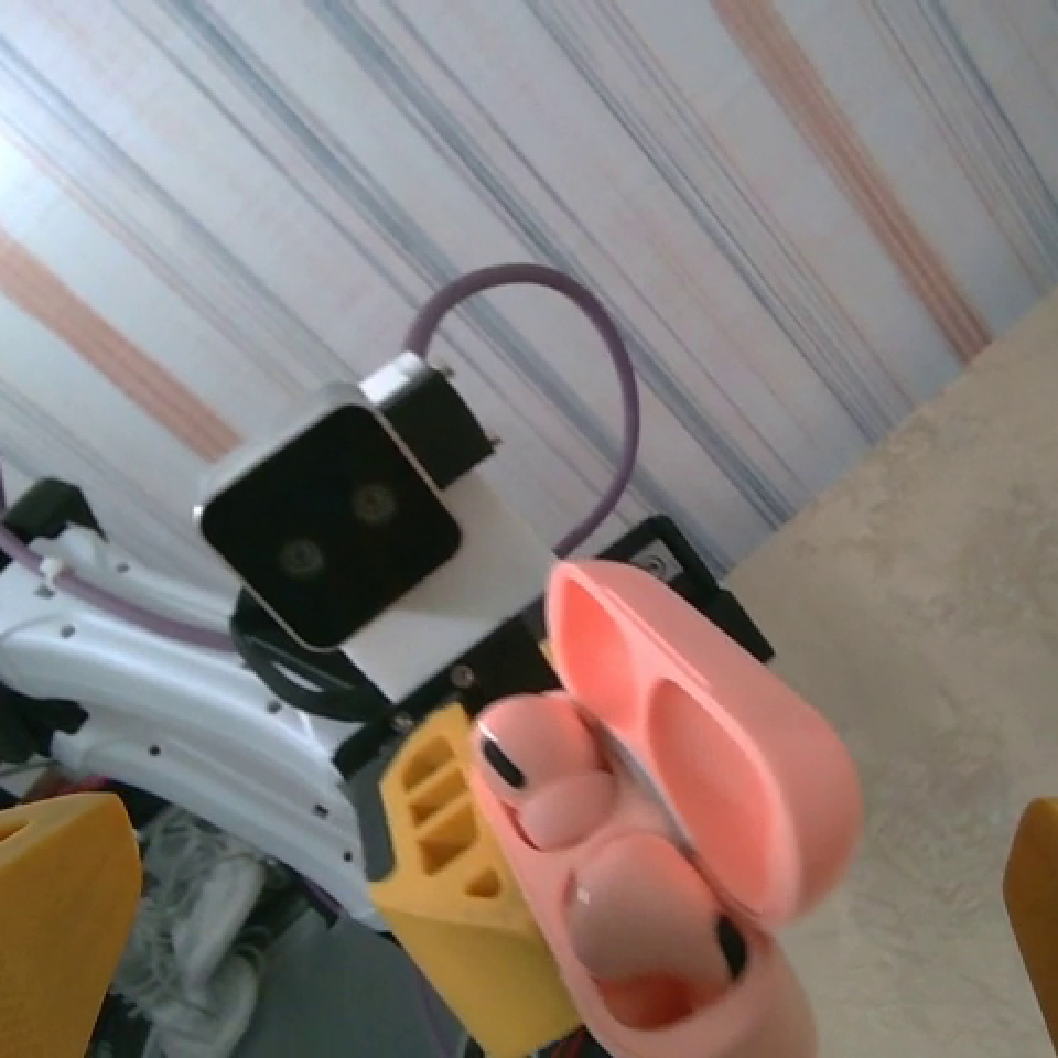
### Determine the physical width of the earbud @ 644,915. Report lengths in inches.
0.6in

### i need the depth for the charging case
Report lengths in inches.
3.4in

